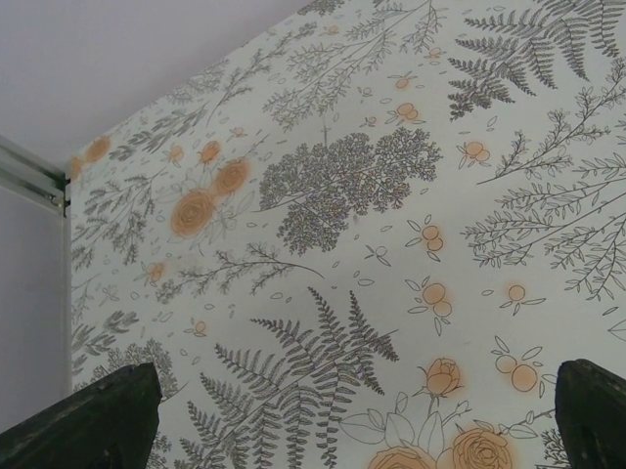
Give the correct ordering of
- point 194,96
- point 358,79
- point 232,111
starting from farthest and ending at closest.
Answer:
point 194,96, point 232,111, point 358,79

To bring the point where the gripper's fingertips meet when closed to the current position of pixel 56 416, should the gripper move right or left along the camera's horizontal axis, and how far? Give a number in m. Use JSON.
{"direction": "left", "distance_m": 0.051}

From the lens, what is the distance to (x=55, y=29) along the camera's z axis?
0.36 meters

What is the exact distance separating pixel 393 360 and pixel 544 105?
0.581ft

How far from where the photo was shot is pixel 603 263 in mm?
199

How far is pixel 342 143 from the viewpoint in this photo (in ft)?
0.98

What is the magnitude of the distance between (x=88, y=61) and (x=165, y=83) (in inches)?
2.58

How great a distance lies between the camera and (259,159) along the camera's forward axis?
327mm

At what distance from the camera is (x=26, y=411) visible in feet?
1.11

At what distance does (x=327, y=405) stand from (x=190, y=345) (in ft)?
0.34

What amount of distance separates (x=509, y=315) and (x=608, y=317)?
4.5 cm

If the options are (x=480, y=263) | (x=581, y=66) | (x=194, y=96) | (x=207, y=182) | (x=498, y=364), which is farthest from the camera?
(x=194, y=96)

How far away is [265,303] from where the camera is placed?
0.897 ft

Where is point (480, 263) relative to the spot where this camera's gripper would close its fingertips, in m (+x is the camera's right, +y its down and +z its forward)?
(0.082, -0.018, 0.130)

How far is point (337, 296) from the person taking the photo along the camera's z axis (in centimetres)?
25.4

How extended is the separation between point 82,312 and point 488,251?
30.1 centimetres

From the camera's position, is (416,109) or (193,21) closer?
(416,109)

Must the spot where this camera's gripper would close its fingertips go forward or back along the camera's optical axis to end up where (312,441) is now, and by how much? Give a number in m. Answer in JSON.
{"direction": "forward", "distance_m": 0.132}

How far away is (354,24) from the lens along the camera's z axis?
1.129 ft

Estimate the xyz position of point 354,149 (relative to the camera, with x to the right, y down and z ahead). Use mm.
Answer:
(29, -59, 292)

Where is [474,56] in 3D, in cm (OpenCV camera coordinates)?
(11.1, -12.3, 28.2)

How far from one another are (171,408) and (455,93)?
27.4cm

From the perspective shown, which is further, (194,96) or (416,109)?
(194,96)

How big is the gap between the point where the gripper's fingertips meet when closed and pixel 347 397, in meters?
0.14

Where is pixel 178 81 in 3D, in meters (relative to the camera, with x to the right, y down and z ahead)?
(-0.131, -0.150, 0.424)

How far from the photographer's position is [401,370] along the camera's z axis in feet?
0.72

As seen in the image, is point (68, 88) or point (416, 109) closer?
point (416, 109)
